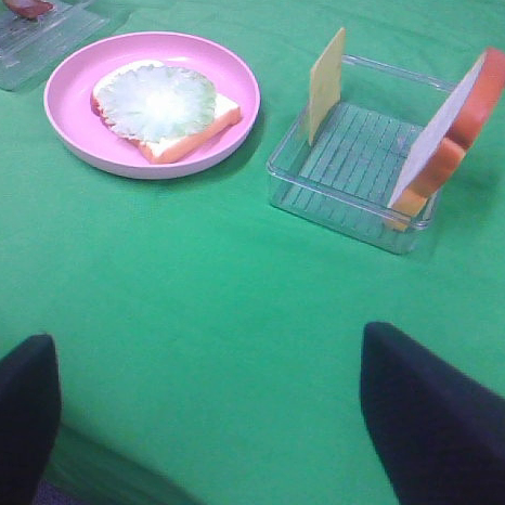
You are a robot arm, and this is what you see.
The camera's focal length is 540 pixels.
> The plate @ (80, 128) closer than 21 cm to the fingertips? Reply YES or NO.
NO.
